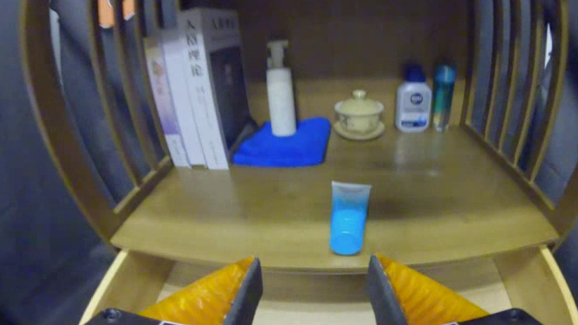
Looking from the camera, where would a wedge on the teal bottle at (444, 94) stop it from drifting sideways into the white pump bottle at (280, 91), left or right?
left
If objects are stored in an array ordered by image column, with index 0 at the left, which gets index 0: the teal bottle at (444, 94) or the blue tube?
the blue tube
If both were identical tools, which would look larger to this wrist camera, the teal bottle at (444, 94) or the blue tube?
the blue tube
